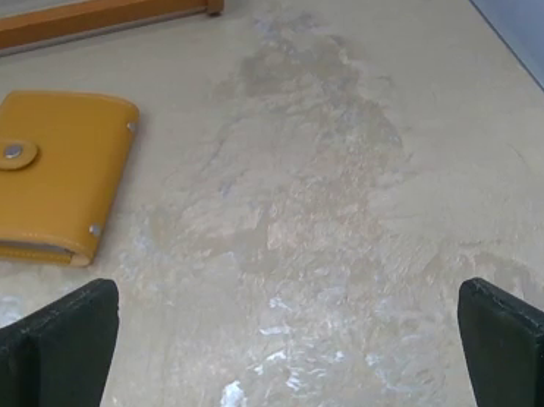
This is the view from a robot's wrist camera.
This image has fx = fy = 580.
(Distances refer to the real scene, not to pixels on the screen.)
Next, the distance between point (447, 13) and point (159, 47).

8.1 in

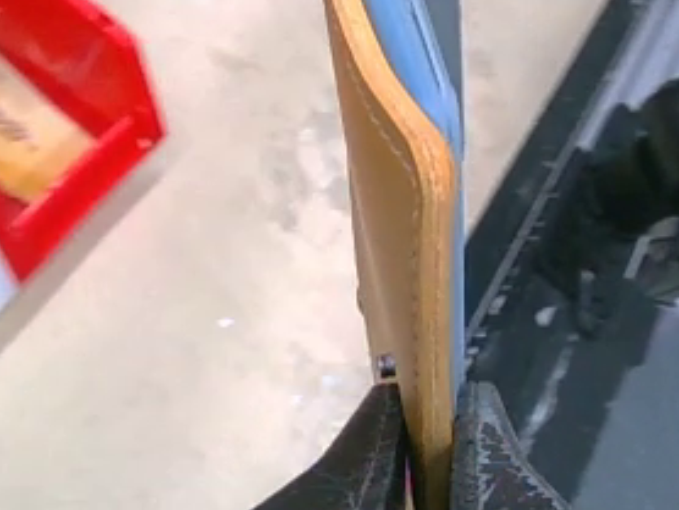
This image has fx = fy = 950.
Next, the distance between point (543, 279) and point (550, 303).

0.7 in

